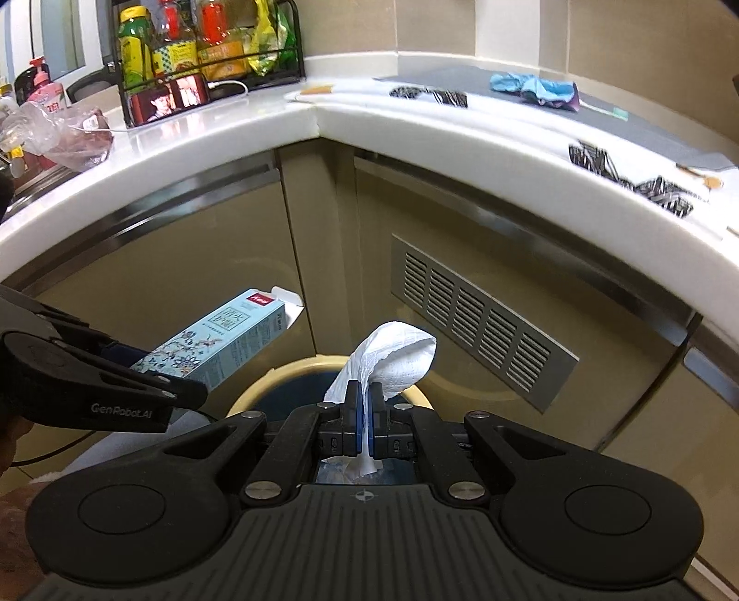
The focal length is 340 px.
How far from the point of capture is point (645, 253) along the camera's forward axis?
14.3cm

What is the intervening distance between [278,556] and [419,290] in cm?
35.2

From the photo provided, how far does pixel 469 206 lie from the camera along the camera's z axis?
264 mm

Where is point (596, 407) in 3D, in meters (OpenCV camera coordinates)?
(0.190, 0.082, 0.235)

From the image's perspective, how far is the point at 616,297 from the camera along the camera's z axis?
188 millimetres

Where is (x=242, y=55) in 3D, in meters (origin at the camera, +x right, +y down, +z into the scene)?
(-0.270, -0.540, 0.555)

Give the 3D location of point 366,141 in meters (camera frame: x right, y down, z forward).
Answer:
(-0.003, -0.157, 0.298)

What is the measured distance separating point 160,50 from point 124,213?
0.496 m

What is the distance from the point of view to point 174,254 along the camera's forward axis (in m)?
0.332

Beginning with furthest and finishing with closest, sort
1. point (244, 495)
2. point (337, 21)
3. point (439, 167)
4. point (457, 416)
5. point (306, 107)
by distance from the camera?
point (337, 21) → point (457, 416) → point (306, 107) → point (439, 167) → point (244, 495)

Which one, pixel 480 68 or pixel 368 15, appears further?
pixel 480 68

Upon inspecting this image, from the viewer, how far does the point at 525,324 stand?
271mm

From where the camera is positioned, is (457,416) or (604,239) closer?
(604,239)

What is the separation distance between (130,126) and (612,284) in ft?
2.567

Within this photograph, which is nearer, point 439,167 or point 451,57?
point 439,167

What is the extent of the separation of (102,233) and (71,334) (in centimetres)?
17.2

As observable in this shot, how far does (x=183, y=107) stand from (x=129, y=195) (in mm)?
421

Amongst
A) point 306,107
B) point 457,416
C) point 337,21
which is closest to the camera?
point 306,107

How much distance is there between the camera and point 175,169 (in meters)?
0.277

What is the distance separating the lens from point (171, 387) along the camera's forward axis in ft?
0.542

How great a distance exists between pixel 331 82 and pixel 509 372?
1.981 feet

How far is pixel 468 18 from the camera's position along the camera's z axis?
0.495 meters

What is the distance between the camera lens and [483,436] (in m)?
0.077
